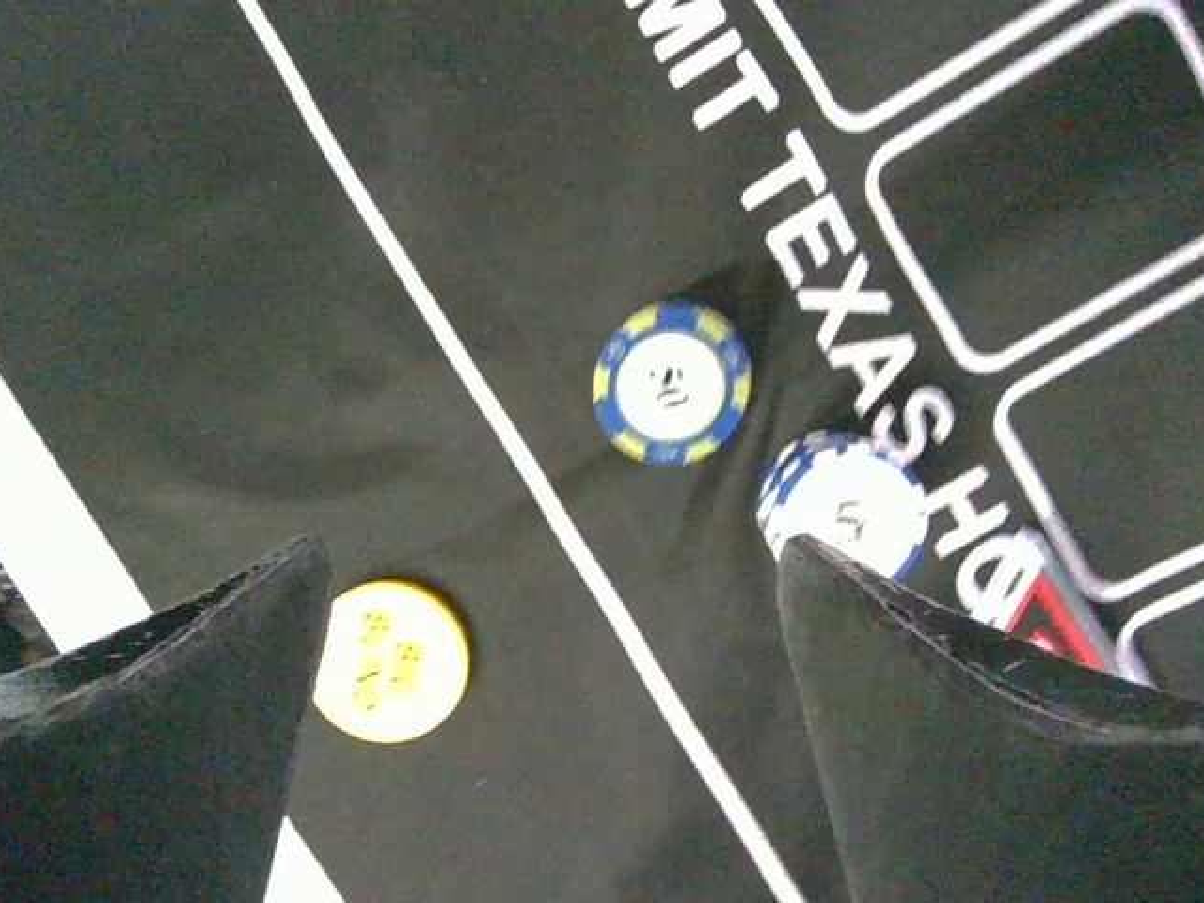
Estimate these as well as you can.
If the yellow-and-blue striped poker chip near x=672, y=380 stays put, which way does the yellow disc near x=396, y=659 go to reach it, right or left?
right

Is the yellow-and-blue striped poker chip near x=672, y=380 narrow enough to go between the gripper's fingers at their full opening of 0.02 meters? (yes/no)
no

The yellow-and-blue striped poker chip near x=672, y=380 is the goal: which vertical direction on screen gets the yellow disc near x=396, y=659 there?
up

